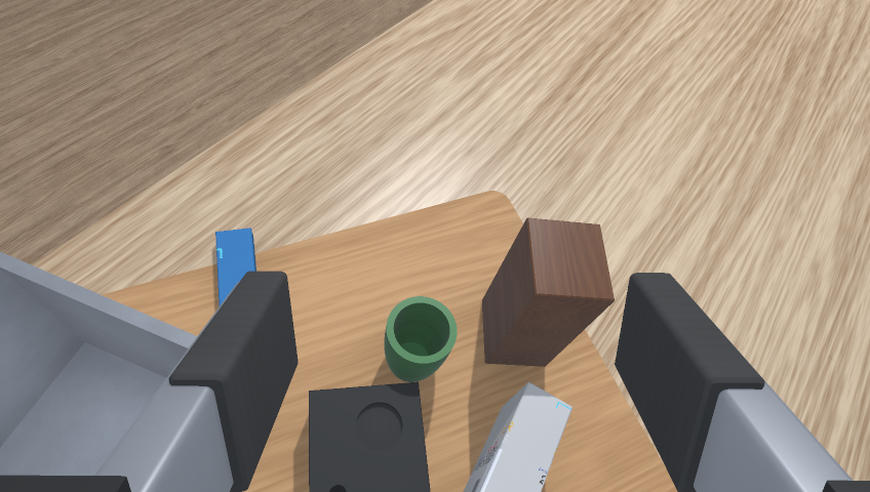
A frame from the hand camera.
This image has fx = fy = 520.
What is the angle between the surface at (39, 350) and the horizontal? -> 90 degrees.
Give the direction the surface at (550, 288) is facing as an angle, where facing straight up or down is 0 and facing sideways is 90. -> 0 degrees.
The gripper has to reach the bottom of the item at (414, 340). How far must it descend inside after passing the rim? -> 59 mm.
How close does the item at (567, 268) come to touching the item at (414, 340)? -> 34 mm.
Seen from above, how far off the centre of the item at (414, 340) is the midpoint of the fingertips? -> 95 mm.
